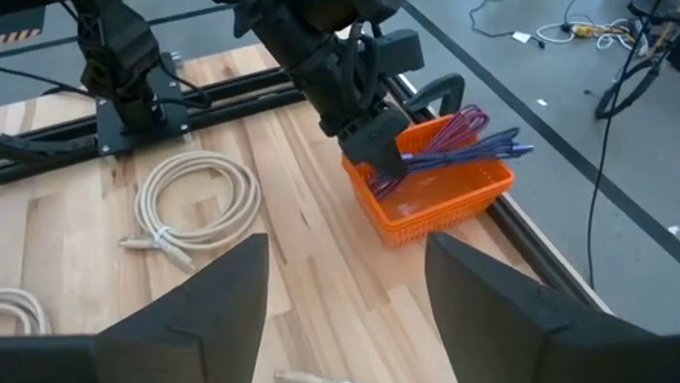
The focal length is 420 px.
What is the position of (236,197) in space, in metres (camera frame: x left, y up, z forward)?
(0.130, -0.008, 0.519)

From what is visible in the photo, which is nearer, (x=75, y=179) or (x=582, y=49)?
(x=75, y=179)

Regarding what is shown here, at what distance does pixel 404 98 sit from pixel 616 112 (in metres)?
1.65

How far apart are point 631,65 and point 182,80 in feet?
7.32

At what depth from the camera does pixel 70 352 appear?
0.110 ft

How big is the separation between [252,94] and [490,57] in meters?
1.86

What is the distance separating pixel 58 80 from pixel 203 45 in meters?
0.77

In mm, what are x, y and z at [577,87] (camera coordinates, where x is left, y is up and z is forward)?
(-1105, 490, 2008)

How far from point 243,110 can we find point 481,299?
0.57m

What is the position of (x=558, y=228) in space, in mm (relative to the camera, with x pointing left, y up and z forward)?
(-757, -129, 1512)

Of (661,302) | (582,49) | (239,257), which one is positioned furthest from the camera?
(582,49)

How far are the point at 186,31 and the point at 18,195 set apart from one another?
6.954 ft

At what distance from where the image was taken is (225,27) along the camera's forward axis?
2380mm

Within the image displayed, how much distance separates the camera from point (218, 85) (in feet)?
2.07

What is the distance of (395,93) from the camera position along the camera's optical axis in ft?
2.08

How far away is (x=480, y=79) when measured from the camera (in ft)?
6.74

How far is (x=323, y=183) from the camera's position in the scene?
53.4cm

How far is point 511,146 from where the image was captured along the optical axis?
455mm

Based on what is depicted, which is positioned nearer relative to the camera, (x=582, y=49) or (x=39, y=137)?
(x=39, y=137)

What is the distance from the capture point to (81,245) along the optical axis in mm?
470

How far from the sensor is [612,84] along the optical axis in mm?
2018

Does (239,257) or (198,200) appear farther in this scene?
(198,200)

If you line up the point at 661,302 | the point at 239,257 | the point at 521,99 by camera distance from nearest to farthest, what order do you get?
1. the point at 239,257
2. the point at 661,302
3. the point at 521,99
